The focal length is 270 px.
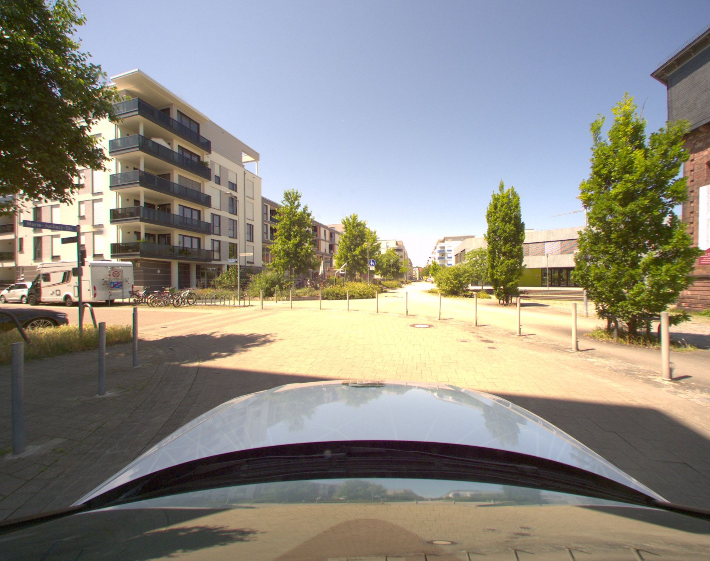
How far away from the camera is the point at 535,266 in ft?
130

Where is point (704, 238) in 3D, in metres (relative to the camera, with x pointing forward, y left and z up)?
(17.38, -22.57, 2.64)

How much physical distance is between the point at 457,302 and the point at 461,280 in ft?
18.6

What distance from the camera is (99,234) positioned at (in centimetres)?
2361

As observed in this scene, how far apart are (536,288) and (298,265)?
3327cm

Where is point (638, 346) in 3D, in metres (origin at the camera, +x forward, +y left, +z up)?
(5.64, -5.92, -1.41)

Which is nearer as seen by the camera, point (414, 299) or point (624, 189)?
point (624, 189)

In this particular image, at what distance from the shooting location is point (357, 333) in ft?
24.7

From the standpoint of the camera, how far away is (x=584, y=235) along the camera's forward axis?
6431mm

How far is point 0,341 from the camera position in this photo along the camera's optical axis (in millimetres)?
5562

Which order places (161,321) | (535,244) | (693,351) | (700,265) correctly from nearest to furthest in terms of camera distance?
1. (693,351)
2. (161,321)
3. (700,265)
4. (535,244)

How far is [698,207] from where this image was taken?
58.1ft

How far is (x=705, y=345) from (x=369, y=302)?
12565mm

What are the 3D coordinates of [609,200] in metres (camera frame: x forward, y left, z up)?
(6.05, -5.69, 1.76)

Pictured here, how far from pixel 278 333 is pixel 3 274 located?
41893 mm

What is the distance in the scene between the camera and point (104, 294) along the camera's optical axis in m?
16.4

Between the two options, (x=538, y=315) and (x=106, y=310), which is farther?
(x=106, y=310)

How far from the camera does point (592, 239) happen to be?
638 cm

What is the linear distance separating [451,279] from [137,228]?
27897 mm

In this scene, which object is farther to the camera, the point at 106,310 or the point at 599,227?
the point at 106,310

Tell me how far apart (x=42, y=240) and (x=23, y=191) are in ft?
102

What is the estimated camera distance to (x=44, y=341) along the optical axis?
19.4 ft

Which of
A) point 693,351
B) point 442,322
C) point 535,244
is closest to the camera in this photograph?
point 693,351
